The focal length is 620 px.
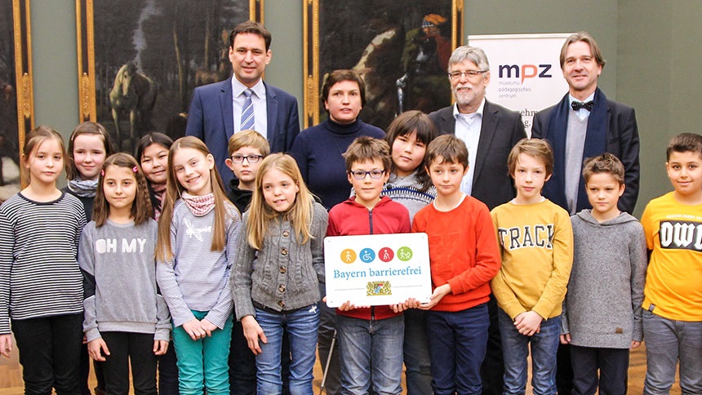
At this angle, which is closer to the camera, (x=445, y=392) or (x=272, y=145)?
(x=445, y=392)

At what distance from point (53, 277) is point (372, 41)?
18.3 ft

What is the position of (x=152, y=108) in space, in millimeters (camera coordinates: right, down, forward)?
(-2352, -1048, 7391)

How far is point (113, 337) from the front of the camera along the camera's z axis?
3.18 m

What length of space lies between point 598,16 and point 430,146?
6541mm

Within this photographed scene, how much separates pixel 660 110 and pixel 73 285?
719 cm

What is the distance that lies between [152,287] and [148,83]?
472cm

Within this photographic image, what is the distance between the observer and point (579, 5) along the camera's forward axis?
855 cm

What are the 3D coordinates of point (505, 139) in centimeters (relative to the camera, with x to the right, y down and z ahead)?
(90, -34, 365)

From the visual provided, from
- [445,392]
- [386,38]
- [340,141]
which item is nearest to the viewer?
[445,392]

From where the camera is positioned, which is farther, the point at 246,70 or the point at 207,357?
the point at 246,70

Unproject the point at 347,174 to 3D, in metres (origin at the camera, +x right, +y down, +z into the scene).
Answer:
(-0.02, -0.13, 3.45)

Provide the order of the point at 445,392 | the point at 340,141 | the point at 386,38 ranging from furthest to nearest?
the point at 386,38 > the point at 340,141 > the point at 445,392

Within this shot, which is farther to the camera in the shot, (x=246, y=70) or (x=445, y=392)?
(x=246, y=70)

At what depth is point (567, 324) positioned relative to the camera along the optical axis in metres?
3.35

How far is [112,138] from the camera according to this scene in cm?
724

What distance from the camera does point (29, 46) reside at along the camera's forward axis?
696cm

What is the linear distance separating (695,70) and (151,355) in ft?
22.2

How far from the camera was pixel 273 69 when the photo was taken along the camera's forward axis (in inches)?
306

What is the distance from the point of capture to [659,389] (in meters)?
3.26

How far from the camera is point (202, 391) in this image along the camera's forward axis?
3.24 metres

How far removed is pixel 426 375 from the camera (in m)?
3.38

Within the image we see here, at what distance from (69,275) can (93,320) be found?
0.26m
